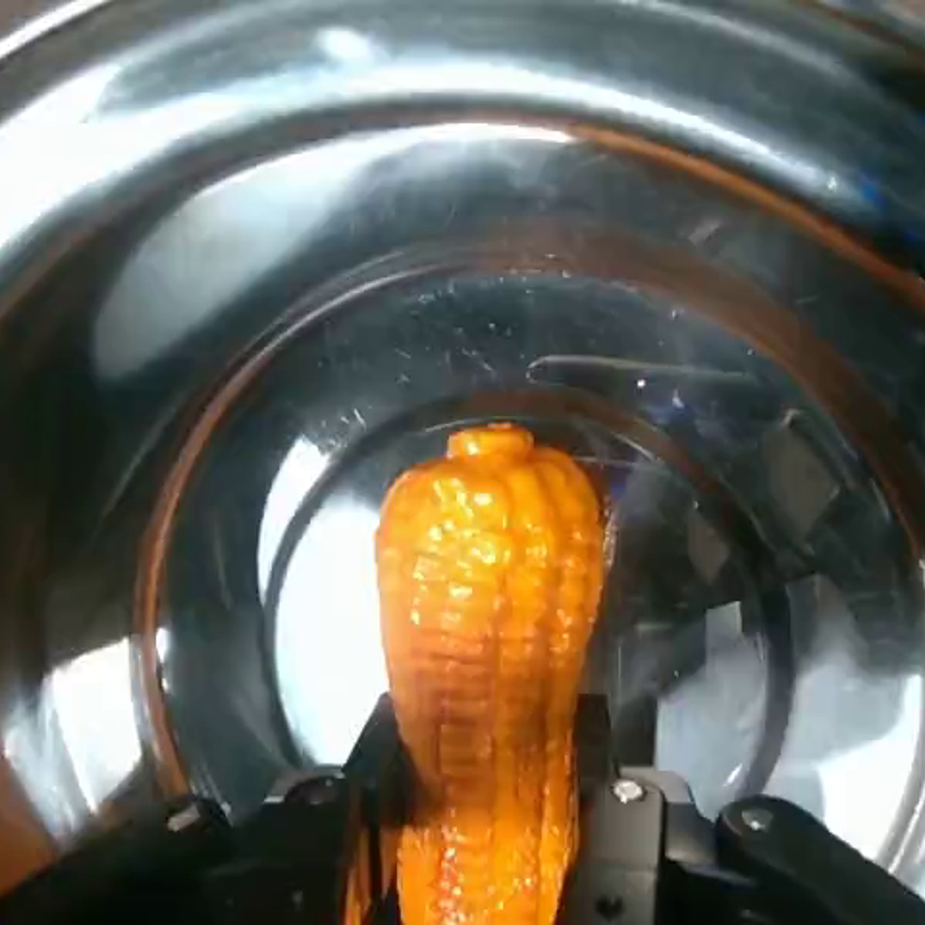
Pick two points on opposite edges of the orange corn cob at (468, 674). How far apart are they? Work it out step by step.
Real size ≈ 3.2 cm
Endpoints: (390, 674), (579, 674)
Apparent size = 579 - 390 = 189 px
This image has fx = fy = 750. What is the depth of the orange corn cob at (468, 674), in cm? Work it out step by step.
Depth = focal length × real size / apparent size = 750 × 3.2 / 189 = 12.7 cm
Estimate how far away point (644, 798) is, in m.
0.11
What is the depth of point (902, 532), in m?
0.17
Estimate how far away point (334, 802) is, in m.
0.10
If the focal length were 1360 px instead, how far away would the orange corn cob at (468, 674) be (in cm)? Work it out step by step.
Depth = focal length × real size / apparent size = 1360 × 3.2 / 189 = 23.0 cm
